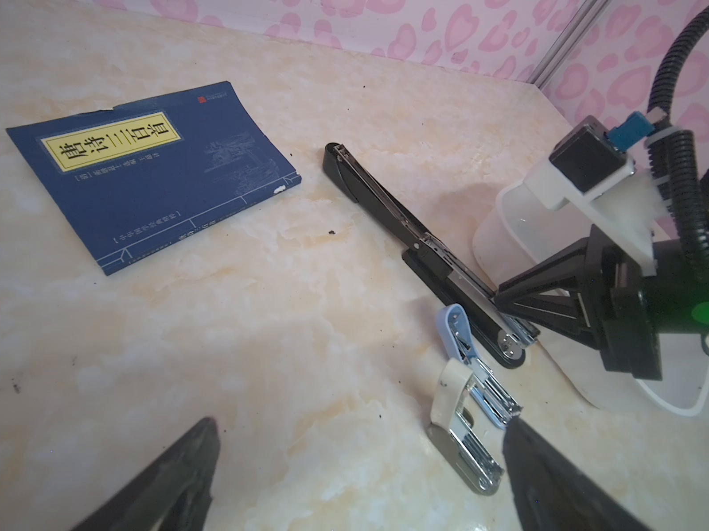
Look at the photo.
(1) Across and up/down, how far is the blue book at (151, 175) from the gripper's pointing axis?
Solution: 17.2 centimeters to the left; 3.8 centimeters up
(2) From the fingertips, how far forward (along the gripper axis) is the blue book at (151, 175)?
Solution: around 19.8 centimeters
